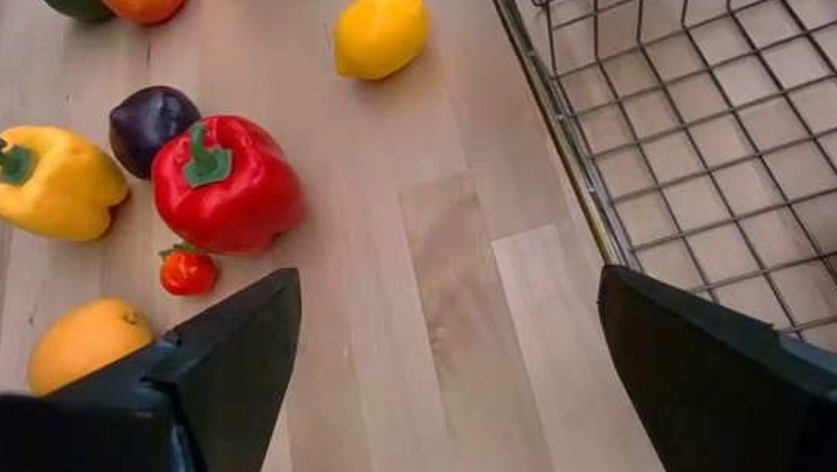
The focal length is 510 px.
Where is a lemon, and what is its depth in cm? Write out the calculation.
Location: (381, 27)
Endpoints: (335, 31), (427, 31)
Apparent span = 427 - 335 = 92 px
Real span ≈ 5.9 cm
Distance from the camera = focal length · real span / apparent span = 510 · 5.9 / 92 = 32.7 cm
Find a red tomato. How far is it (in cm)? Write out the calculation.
Location: (187, 265)
Endpoints: (161, 270), (217, 270)
Apparent span = 217 - 161 = 56 px
Real span ≈ 3.4 cm
Distance from the camera = focal length · real span / apparent span = 510 · 3.4 / 56 = 31.0 cm
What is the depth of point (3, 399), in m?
0.039
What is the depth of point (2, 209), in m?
0.327
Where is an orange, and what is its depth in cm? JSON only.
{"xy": [101, 331], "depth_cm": 30.2}
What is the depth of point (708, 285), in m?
0.253
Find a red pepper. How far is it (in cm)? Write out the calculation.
Location: (229, 193)
Endpoints: (186, 133), (265, 246)
Apparent span = √((265 - 186)² + (246 - 133)²) = 138 px
Real span ≈ 7.9 cm
Distance from the camera = focal length · real span / apparent span = 510 · 7.9 / 138 = 29.2 cm
